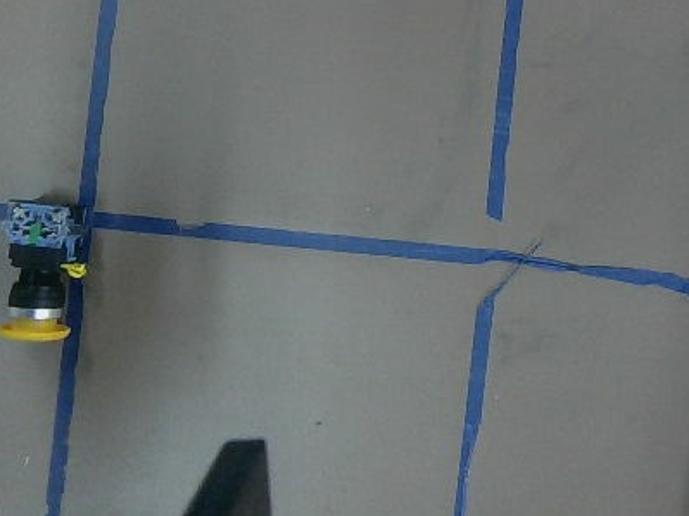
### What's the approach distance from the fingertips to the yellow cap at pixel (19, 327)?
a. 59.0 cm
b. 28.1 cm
b

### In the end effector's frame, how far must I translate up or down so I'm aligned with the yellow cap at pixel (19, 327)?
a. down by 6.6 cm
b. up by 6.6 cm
a

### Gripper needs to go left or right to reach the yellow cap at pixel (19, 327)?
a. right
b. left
b

